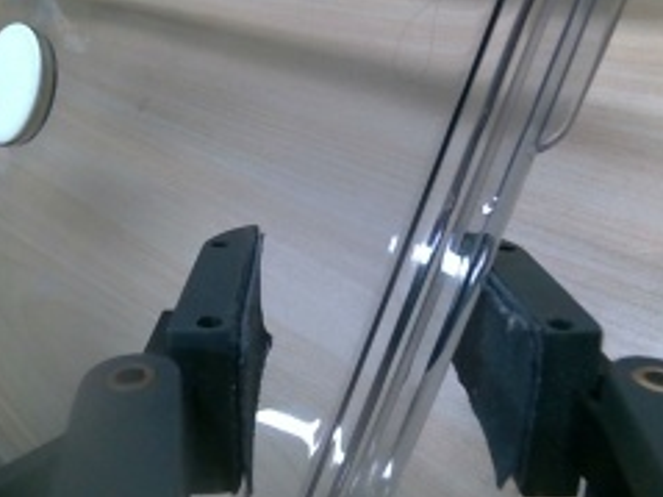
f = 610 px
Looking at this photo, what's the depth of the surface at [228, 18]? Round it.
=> 9 in
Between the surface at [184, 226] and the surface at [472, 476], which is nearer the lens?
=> the surface at [472, 476]
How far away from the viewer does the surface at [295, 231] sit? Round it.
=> 7 in
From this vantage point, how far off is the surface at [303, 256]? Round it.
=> 6 in
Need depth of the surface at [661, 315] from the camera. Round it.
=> 5 in
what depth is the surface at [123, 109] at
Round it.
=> 9 in
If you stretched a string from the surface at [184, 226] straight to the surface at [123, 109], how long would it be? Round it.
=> 3 in
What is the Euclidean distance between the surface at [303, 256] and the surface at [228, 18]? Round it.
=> 4 in
